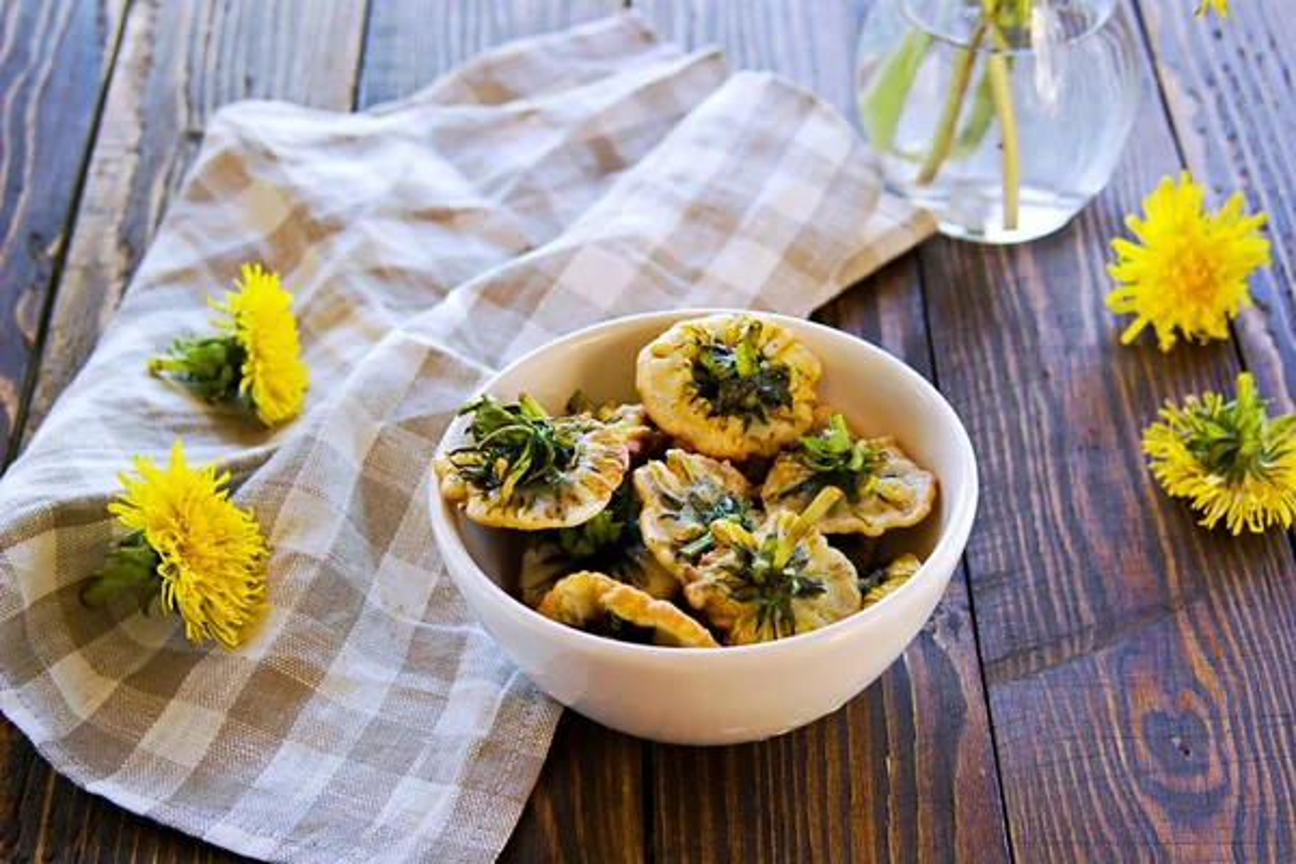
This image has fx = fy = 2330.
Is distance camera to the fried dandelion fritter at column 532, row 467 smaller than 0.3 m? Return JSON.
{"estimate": false}
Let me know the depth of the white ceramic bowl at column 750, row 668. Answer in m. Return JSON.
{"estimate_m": 0.526}
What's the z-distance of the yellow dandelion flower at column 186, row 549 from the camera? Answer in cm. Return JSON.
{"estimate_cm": 60.2}
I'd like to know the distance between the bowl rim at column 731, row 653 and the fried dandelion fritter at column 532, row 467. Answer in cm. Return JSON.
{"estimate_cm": 7.4}
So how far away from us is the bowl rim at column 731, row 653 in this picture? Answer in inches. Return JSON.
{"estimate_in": 20.6}
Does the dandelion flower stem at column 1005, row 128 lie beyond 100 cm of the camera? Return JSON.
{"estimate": false}
